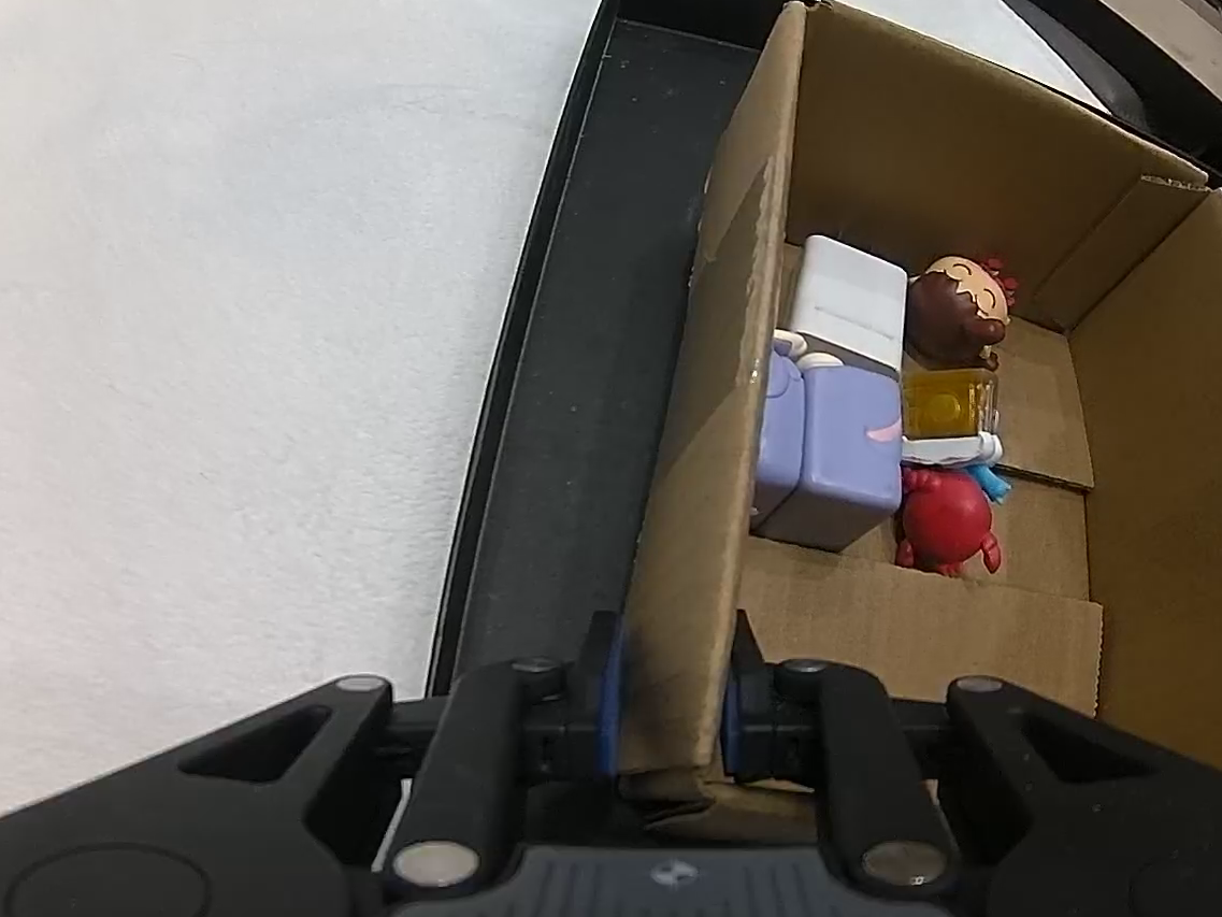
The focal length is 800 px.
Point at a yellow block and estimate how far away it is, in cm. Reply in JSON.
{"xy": [949, 400], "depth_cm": 22.2}
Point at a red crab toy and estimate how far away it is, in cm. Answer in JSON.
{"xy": [949, 524], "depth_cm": 21.3}
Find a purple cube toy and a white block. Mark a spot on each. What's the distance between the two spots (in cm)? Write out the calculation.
Purple cube toy: at (825, 454), depth ≈ 19.1 cm
White block: at (852, 303), depth ≈ 23.5 cm
Offset in the image plane ≈ 4.7 cm
Depth offset = 23.5 - 19.1 = 4.4 cm
Distance = √(offset in the image plane² + depth offset²) = √(4.7² + 4.4²) = 6.4 cm
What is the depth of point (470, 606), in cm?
19.9
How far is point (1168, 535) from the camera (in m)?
0.207
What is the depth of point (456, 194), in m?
0.260
